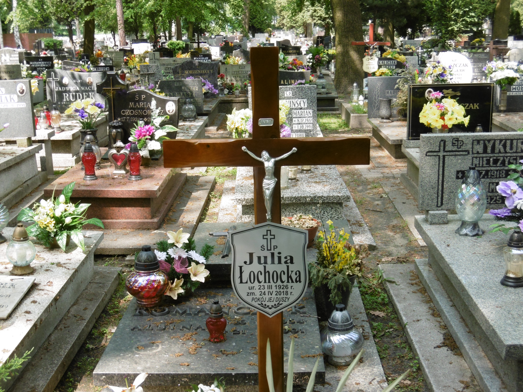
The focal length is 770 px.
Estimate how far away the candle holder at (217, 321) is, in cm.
297.5
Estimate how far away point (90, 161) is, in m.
5.795
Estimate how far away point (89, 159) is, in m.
5.795
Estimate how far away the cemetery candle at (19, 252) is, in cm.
386.6
